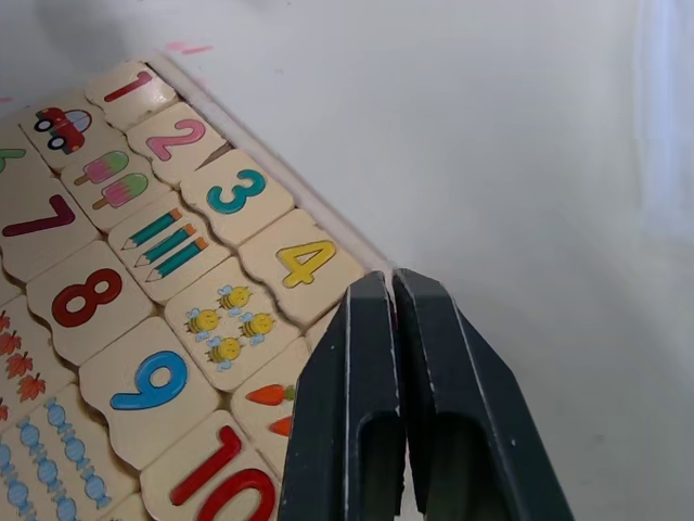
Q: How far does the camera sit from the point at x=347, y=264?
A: Close to 13.6 centimeters.
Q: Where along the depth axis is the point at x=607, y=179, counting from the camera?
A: Estimated at 15.4 centimeters.
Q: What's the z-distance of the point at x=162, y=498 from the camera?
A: Around 10.5 centimeters.
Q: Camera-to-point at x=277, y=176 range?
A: Depth: 15.5 centimeters.
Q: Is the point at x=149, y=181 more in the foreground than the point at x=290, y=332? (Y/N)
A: N.
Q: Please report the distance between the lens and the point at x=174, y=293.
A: I'd estimate 13.0 centimeters.
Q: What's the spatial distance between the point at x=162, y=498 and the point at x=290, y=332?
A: It comes to 5.2 centimeters.
